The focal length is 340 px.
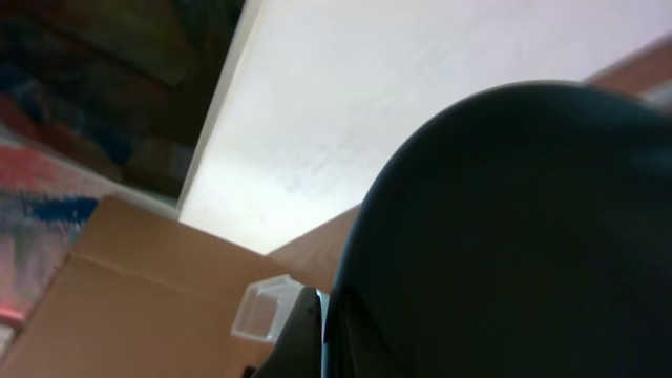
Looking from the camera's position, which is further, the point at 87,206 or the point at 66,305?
the point at 87,206

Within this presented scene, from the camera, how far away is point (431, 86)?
1.479ft

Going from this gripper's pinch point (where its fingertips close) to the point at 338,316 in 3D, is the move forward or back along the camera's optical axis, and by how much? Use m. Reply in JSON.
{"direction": "back", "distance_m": 0.020}

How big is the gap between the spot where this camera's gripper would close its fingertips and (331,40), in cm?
40.2

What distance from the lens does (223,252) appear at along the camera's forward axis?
129.1cm

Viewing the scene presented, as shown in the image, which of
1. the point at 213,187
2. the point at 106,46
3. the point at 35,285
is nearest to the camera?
the point at 213,187

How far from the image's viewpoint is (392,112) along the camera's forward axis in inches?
20.09

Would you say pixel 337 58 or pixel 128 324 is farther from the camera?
pixel 128 324

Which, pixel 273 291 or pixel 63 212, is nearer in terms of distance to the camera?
pixel 273 291

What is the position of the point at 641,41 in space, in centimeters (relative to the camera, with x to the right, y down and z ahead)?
(31.0, -14.7, 34.0)

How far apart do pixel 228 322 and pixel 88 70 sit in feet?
3.54

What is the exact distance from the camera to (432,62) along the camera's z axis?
1.376 feet

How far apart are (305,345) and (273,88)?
20.13 inches

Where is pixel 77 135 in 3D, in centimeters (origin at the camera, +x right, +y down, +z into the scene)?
(-90.2, -18.1, 119.0)

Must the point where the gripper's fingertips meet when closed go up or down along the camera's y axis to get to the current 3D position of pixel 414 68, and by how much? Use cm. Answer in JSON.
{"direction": "up", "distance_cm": 18.6}

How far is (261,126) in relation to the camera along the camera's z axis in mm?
624

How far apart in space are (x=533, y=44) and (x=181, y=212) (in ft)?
3.68

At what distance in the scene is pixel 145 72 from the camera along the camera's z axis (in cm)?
137.7

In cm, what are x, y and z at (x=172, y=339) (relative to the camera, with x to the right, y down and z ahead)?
(-53.1, 50.6, 112.1)

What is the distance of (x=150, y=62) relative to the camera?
4.595 ft

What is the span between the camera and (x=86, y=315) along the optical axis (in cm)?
104.0

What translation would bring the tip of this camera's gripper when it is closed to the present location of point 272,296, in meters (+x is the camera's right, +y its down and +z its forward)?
(-0.170, 0.274, 0.865)

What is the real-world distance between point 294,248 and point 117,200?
66.4cm

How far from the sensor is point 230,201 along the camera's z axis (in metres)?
0.97

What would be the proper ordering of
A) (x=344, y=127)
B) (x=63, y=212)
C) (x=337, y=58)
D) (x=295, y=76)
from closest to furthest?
(x=337, y=58)
(x=295, y=76)
(x=344, y=127)
(x=63, y=212)

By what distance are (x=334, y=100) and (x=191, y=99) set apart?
1121mm

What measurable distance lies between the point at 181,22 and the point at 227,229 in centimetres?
100.2
